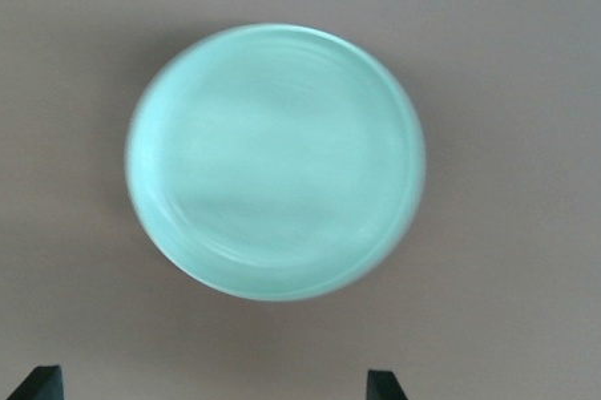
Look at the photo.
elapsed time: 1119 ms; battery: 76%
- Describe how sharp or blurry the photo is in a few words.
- Slightly blurry, soft focus
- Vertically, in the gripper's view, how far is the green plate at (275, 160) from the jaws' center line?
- 0.06 m up
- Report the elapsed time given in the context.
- 1119 ms
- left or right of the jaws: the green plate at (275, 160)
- right
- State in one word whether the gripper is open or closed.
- Open
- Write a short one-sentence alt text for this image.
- A round mint-green plate sits on a plain greyish-brown surface, with two dark gripper tips at the bottom edge.
